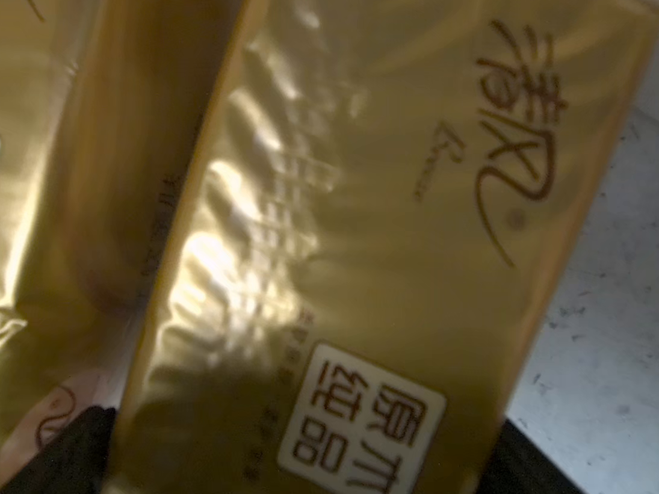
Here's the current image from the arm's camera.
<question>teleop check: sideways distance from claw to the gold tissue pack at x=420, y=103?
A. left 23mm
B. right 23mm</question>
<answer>B. right 23mm</answer>
